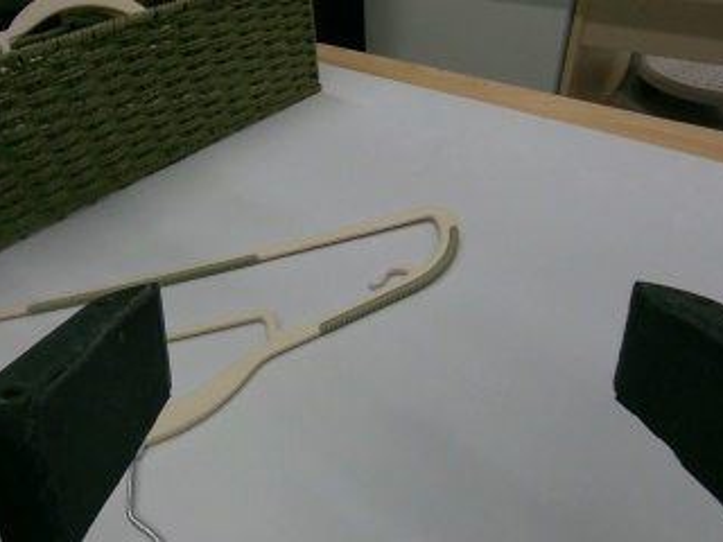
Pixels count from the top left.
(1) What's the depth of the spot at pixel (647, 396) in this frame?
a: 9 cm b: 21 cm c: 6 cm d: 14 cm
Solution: a
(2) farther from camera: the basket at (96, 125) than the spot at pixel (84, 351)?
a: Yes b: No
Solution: a
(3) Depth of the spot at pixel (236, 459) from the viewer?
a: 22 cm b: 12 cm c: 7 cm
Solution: a
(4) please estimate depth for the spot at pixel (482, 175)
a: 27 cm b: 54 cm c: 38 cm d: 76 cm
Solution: c
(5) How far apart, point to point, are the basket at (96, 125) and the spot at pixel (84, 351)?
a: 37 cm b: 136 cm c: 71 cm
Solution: a
